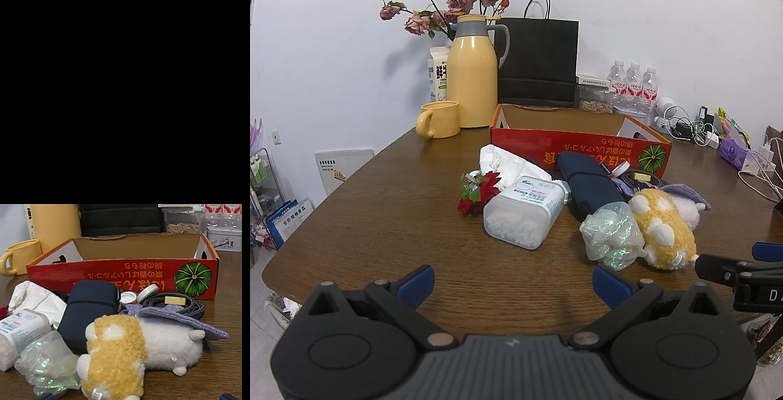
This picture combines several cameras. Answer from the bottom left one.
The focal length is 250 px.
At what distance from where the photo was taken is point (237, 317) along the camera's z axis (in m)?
0.34

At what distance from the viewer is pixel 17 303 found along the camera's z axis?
0.39m

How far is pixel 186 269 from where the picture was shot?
37.8cm

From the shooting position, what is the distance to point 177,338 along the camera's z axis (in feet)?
0.78

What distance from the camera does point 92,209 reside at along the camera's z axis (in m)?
0.77

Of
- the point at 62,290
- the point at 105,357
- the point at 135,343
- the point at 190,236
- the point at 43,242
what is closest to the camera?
the point at 105,357

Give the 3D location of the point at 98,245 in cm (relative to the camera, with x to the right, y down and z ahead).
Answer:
(-5.8, -14.7, 62.3)

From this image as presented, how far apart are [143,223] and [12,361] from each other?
1.950 ft

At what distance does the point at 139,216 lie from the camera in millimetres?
731

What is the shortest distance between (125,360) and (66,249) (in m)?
0.44

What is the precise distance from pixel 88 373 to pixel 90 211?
683mm

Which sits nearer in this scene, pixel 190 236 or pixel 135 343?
pixel 135 343

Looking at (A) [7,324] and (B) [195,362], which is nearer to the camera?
(B) [195,362]

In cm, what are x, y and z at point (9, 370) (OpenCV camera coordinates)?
(-14.1, 8.2, 28.0)

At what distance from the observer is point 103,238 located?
2.009 ft

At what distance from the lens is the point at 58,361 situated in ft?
0.72

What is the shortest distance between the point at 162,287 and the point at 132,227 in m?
0.41

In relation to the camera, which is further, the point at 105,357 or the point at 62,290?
the point at 62,290

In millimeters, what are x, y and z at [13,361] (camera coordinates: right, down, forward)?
(-132, 68, 275)

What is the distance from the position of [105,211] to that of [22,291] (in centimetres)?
46.3

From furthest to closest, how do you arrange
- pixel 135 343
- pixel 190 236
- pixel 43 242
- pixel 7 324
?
pixel 43 242 → pixel 190 236 → pixel 7 324 → pixel 135 343

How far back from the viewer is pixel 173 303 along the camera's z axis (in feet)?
1.23

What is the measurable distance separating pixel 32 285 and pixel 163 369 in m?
0.29
